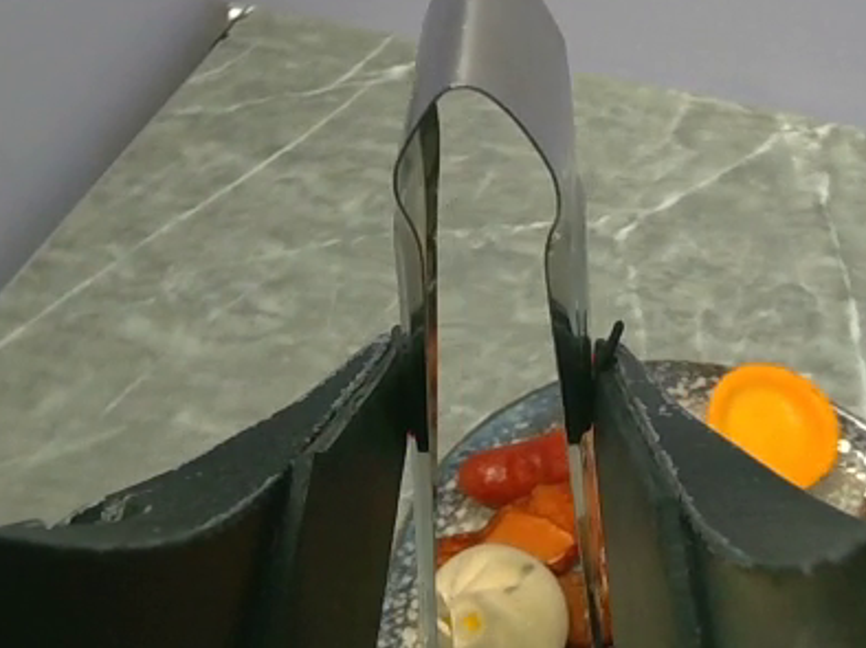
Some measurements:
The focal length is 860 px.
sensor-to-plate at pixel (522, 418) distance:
16.4 inches
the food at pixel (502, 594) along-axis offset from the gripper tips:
1.0 inches
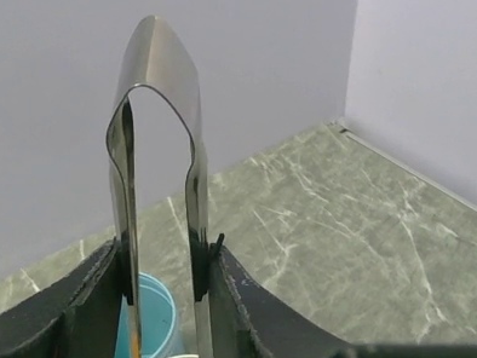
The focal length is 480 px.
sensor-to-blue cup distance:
17.8 inches
